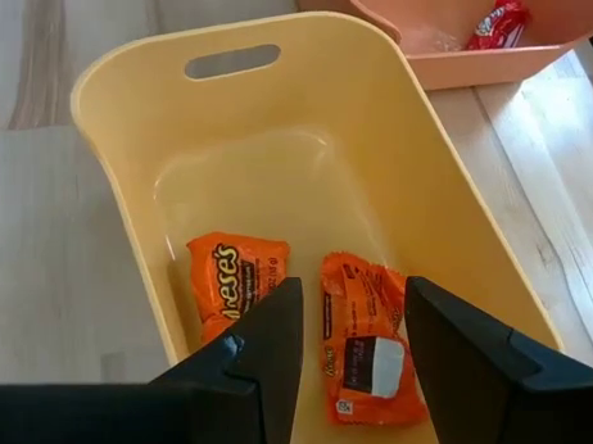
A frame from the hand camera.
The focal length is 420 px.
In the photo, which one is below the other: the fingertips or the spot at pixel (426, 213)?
The fingertips.
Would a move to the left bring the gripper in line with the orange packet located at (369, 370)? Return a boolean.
False
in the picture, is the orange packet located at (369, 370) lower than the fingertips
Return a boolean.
True.
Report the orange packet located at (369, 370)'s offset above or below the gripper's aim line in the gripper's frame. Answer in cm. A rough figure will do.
8 cm down.
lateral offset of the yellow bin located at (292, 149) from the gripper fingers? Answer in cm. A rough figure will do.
3 cm to the left.
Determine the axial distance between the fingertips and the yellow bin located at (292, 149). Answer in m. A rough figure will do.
0.16 m.
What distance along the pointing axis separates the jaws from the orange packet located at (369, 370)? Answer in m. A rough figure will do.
0.07 m.
